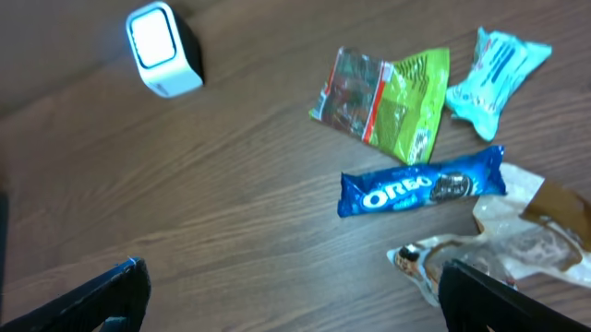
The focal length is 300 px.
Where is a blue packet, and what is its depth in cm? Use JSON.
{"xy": [401, 188], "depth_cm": 35.2}
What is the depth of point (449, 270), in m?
0.090
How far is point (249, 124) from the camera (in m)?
0.476
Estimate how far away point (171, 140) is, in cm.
52.0
